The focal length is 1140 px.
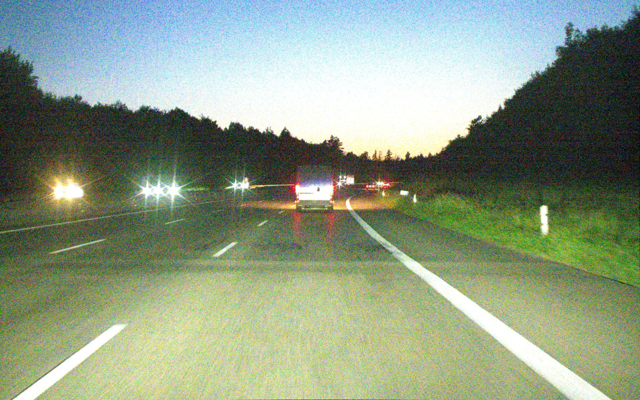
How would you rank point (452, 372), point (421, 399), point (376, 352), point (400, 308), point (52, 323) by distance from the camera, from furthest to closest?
point (400, 308)
point (52, 323)
point (376, 352)
point (452, 372)
point (421, 399)

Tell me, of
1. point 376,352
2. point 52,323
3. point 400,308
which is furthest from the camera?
point 400,308

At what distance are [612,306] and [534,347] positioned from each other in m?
3.77

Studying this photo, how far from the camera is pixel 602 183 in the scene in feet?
126

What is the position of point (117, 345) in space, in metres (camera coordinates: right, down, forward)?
(-1.84, 1.35, 10.44)

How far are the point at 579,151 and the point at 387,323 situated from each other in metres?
42.7

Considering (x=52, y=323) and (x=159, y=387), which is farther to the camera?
(x=52, y=323)

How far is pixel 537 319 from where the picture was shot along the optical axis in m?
12.6

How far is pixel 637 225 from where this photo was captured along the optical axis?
86.7 ft

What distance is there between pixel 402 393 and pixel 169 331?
3.79 m

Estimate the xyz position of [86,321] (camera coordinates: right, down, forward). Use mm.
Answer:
(-2429, 1310, 11974)

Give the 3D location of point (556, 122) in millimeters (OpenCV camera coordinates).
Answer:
(13832, -4241, 66081)

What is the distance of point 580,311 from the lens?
13400mm

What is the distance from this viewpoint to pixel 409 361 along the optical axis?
951 cm

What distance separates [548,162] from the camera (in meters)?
54.9

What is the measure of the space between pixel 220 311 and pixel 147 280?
388 centimetres

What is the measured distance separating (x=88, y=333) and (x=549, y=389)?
4720 millimetres

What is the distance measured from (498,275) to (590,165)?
28.7 meters

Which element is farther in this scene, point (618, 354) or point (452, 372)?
point (618, 354)

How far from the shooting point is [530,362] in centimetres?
960

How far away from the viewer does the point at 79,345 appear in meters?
10.3

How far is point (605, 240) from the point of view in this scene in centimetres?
2233

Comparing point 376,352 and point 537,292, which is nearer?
point 376,352
